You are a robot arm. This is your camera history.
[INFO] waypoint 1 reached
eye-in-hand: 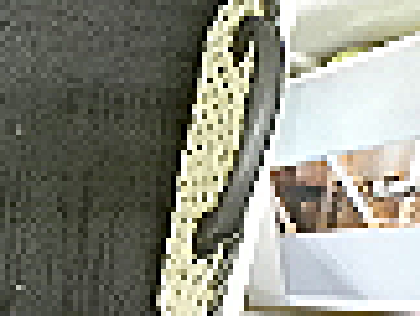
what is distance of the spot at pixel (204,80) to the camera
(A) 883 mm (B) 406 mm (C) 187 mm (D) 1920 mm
(B) 406 mm
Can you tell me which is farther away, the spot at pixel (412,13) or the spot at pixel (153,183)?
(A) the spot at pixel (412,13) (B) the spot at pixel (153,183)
(B) the spot at pixel (153,183)
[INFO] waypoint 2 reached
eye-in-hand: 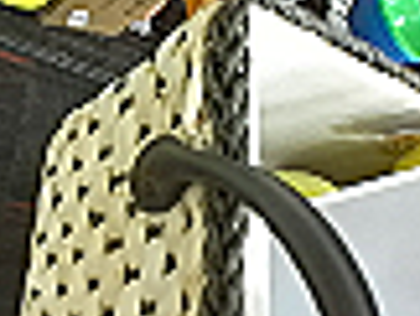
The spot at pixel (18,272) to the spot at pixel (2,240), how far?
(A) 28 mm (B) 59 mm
(B) 59 mm
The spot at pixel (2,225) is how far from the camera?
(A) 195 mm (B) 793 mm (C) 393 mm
(B) 793 mm
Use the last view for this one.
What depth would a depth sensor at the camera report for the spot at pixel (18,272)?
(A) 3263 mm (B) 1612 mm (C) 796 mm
(C) 796 mm
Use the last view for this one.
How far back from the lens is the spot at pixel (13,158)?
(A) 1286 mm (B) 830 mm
(B) 830 mm
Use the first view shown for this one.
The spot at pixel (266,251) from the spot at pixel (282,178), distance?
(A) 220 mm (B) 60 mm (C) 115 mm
(B) 60 mm
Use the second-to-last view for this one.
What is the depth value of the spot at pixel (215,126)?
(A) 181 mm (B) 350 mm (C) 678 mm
(B) 350 mm
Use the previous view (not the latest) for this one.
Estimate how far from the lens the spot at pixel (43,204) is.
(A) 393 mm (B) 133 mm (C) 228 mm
(A) 393 mm
